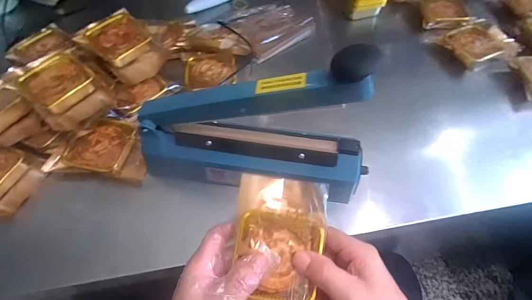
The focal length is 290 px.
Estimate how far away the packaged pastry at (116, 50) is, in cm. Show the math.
Opposite edges: (97, 21), (157, 73)
Physical span ≈ 14.2 cm
Apparent span = √((157 − 97)² + (73 − 21)²) = 79 px
Depth = focal length × physical span / apparent span = 290 × 14.2 / 79 = 52.1 cm
